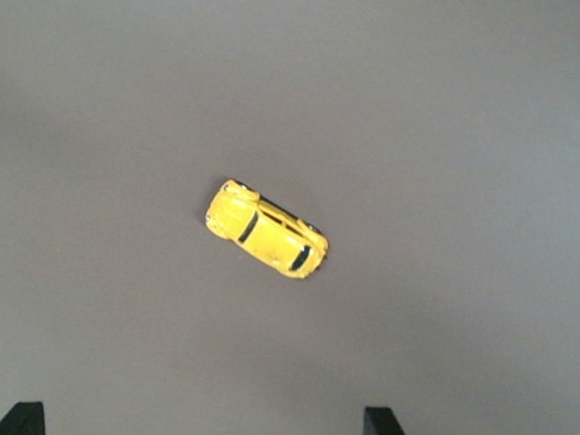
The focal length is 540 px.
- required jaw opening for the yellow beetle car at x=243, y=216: 5cm.
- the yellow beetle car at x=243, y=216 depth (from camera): 44cm.
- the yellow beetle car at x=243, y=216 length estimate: 11cm.
